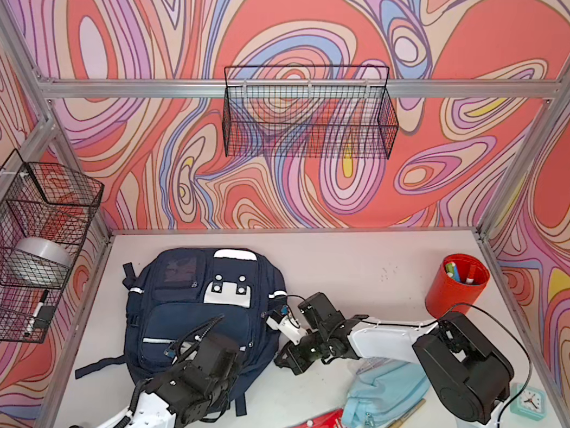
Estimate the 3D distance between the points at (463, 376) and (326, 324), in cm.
30.5
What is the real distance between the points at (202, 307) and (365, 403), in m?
0.43
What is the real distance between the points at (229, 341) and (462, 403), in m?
0.37
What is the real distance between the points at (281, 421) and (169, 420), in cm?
38.0
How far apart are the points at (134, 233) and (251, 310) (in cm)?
55.4
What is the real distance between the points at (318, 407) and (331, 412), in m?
0.03
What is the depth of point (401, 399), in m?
0.88
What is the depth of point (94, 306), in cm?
106.9
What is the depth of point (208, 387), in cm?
64.0
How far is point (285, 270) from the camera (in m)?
1.15
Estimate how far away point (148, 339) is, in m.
0.88
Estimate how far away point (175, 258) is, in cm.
106.8
